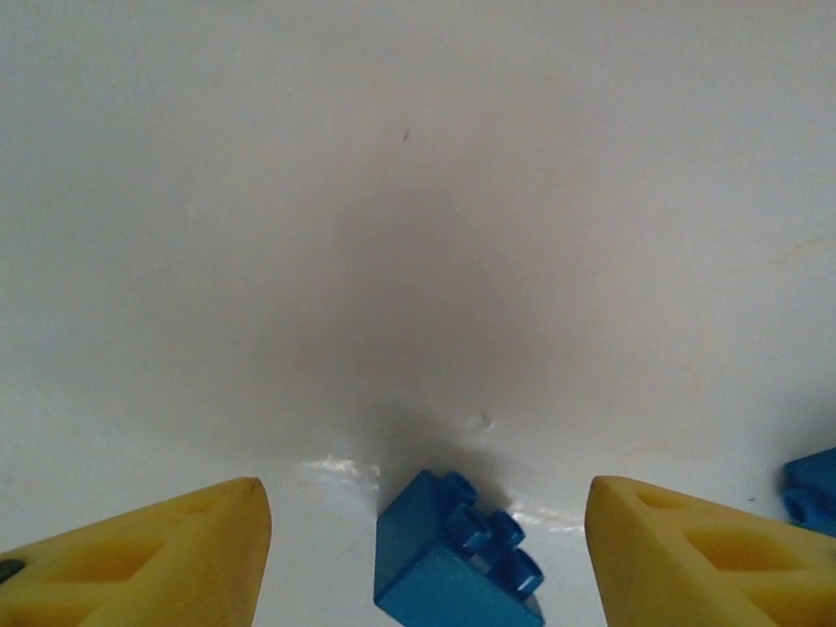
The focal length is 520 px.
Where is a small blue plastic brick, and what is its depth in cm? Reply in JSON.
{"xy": [451, 568], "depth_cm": 10.1}
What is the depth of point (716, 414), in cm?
13.4
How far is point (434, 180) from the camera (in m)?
0.122
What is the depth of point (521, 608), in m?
0.104
